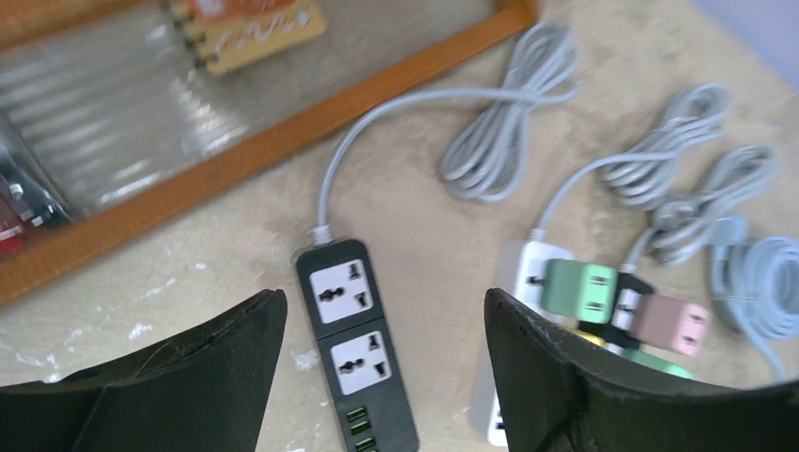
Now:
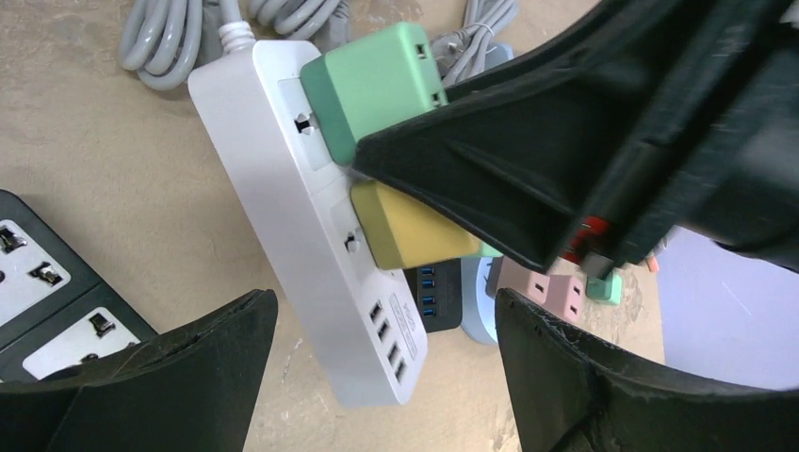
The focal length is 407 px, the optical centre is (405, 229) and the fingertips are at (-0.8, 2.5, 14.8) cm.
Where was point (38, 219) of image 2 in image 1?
[368, 261]
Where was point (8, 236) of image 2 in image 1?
[354, 269]
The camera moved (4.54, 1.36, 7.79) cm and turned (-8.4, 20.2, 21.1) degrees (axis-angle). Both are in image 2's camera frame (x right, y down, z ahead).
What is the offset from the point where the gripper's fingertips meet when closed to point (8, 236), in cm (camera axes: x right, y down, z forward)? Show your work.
Same point in image 1: (354, 269)
Lens distortion: small
With the camera's turn undone = (354, 269) rotated by (8.4, -20.2, -21.1) degrees = (208, 257)
Shift in x = 208 − 8 = 200 px
Pixels from centre = 208 − 405 = -197 px
Depth = (focal length × move right − pixels from centre × move ahead) / shift = (407 × 4.54 − (-197) × 7.79) / 200 = (1847.78 − (-1534.63)) / 200 = 3382.41 / 200 = 16.9 cm
Right of the camera ≈ -16.7 cm
Down from the camera ≈ 0.3 cm
From the fingertips = (right, down, depth) − fingertips = (-16.7, 0.3, 16.9) − (-0.8, 2.5, 14.8) = (-15.9, -2.2, 2.1) cm
Between the fingers? no
